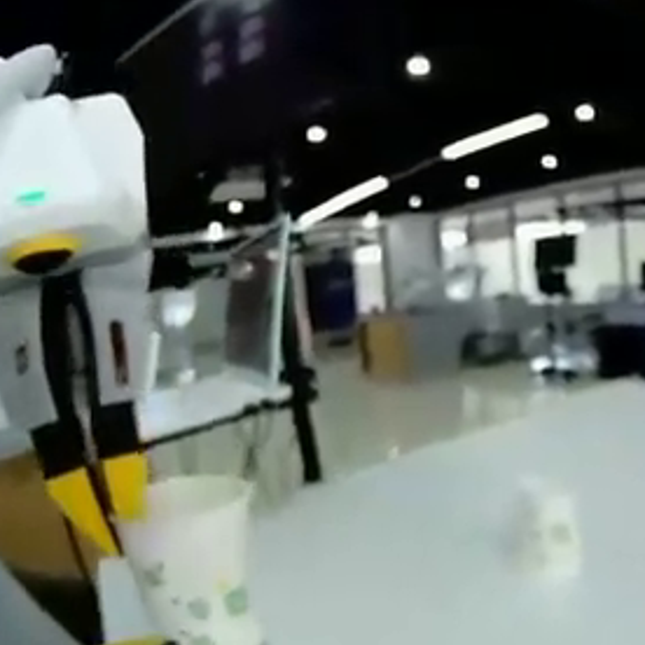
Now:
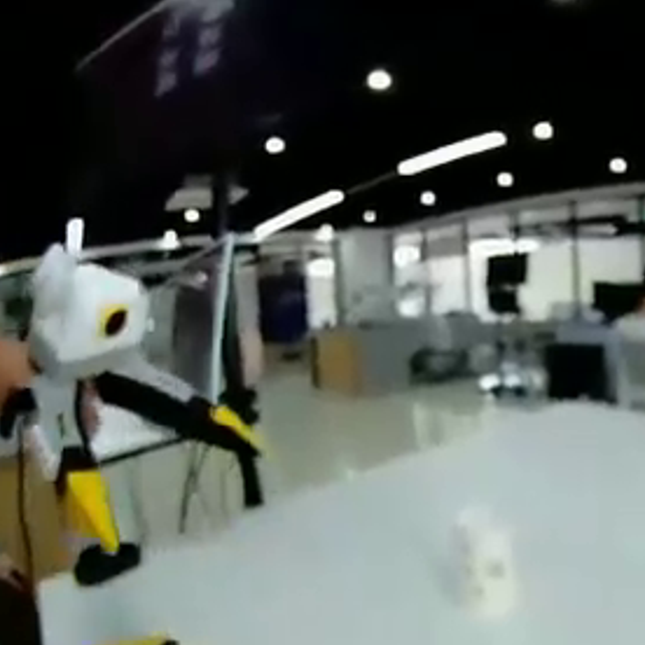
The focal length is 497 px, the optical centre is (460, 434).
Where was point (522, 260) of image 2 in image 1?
[570, 242]
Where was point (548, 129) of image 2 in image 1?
[589, 111]
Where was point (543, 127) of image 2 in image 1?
[584, 109]
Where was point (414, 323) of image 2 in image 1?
[464, 307]
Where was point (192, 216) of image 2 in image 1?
[236, 207]
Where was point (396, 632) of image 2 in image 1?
[451, 603]
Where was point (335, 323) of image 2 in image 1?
[384, 309]
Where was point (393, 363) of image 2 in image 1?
[443, 347]
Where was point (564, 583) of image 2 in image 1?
[617, 555]
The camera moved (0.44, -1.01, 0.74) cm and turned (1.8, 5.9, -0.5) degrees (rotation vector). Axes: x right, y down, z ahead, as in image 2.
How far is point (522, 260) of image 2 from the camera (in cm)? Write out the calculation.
In image 1: (570, 242)
Lens distortion: too large to triangulate
Depth ≈ 458.2 cm
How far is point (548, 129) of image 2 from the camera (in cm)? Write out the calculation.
In image 1: (589, 111)
Lens distortion: too large to triangulate
Depth ≈ 361.7 cm
